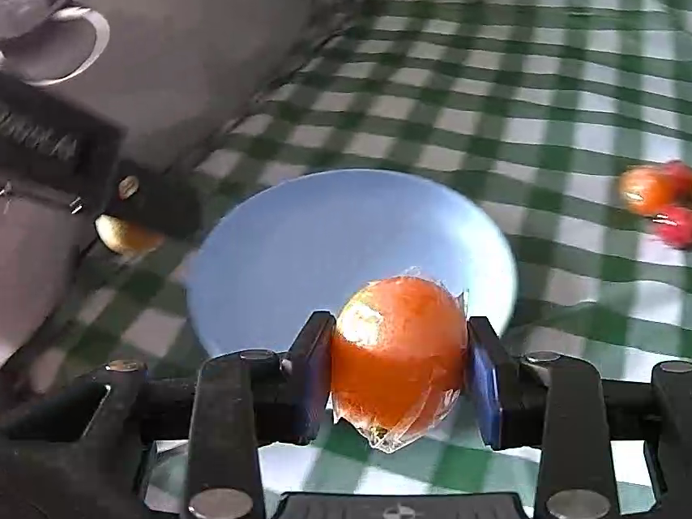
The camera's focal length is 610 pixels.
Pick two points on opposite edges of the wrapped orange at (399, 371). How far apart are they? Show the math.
Physical size ≈ 3.9 cm
Edges: (398, 449), (401, 274)
Apparent size = √((401 − 398)² + (449 − 274)²) = 175 px
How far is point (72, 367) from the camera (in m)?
0.324
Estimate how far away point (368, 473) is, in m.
0.286
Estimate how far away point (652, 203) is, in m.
0.415
